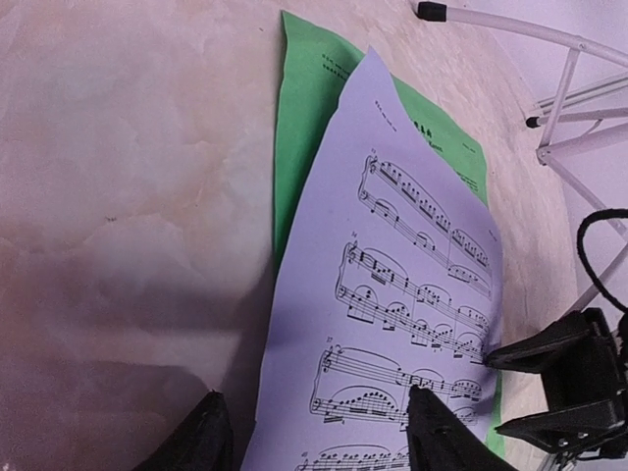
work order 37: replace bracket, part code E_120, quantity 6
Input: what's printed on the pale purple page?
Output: rows of black music notation
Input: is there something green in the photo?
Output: yes, there is
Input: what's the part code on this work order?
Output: E_120
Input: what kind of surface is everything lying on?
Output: it's all on a smooth, pale pinkish-beige surface with faint mottling.
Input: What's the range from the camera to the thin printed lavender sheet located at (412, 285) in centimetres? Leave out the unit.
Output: 17.2
